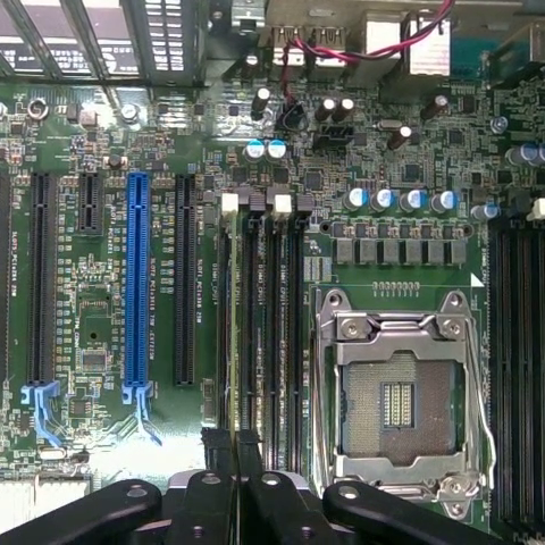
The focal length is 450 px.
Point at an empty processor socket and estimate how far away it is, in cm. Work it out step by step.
Pixel: (401, 399)
Endpoints: (316, 393), (478, 397)
Size in pixels = √((478 − 316)² + (397 − 393)²) = 162 px
Actual size ≈ 7.5 cm
Depth = focal length × actual size ÷ size in pixels = 450 × 7.5 ÷ 162 = 20.8 cm
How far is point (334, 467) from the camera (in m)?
0.20
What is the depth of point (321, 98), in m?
0.20
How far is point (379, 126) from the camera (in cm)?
20.4
